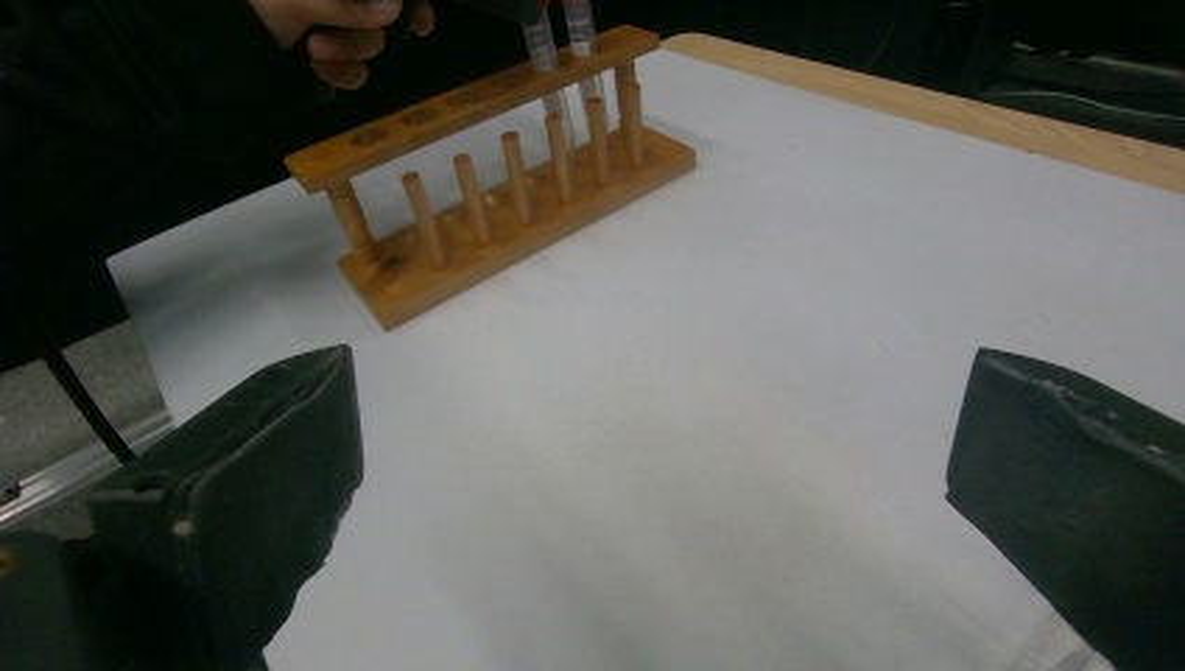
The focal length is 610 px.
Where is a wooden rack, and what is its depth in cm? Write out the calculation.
Position in the image: (409, 269)
Edge pixels: (351, 236), (638, 92)
Apparent size = √((638 - 351)² + (236 - 92)²) = 321 px
Actual size ≈ 20.5 cm
Distance from the camera = focal length × actual size / apparent size = 610 × 20.5 / 321 = 39.0 cm
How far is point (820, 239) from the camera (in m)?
0.36
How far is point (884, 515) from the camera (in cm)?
23.1
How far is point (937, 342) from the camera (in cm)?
28.9
